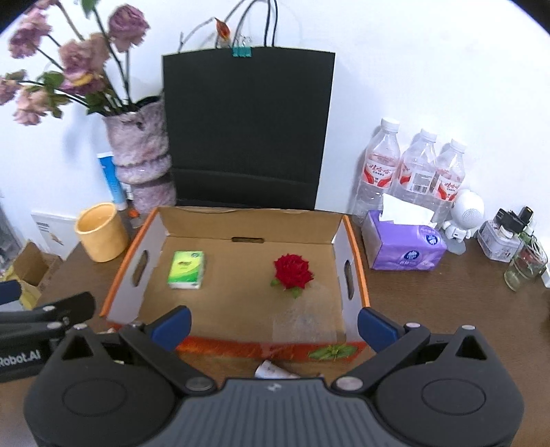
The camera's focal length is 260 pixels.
Work out how far the green tissue packet near (186,265) is from the camera's viewpoint. Reply in plain English.
Maybe 0.386 meters.
Work out how far the tall black paper bag near (248,130) is from the camera's viewpoint. Reply in plain English.
Maybe 0.340 meters.
Work out how far the point at (326,421) is from the camera's viewpoint. Reply in plain English.
Maybe 0.043 meters.
Work out how far the point at (368,215) is from the camera's viewpoint. Reply in plain English.
Maybe 0.436 meters.
Work out how far the point at (276,185) is from the camera's viewpoint. Reply in plain English.
Maybe 0.394 meters.
Work out how far the point at (135,212) is from the camera's viewpoint. Reply in plain English.
Maybe 0.507 meters.
So which is further, the point at (63,164) or the point at (400,85)? Reply in plain English.
The point at (63,164), I'd say.
